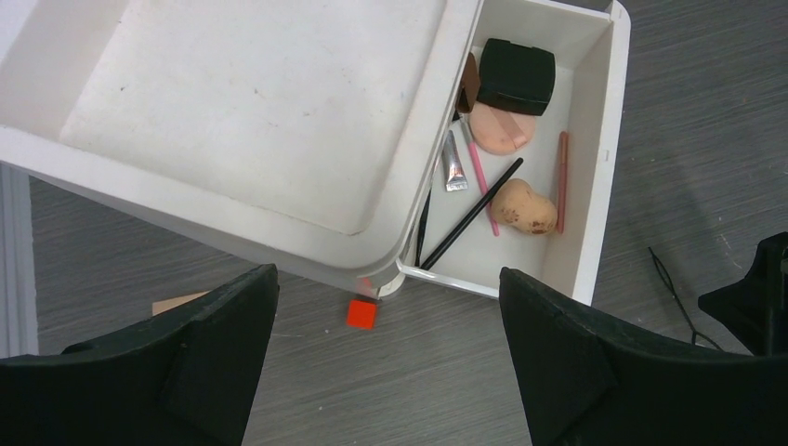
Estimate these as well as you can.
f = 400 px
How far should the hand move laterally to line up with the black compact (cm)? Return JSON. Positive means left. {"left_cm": -10.9}
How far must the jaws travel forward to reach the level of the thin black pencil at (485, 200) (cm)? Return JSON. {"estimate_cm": 15.2}
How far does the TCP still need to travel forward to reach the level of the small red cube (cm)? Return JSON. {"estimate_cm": 10.4}
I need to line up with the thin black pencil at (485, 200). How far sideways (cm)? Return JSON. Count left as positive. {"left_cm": -8.0}
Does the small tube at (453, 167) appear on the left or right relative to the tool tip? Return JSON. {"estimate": "right"}
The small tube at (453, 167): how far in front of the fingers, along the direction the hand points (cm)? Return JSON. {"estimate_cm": 17.8}
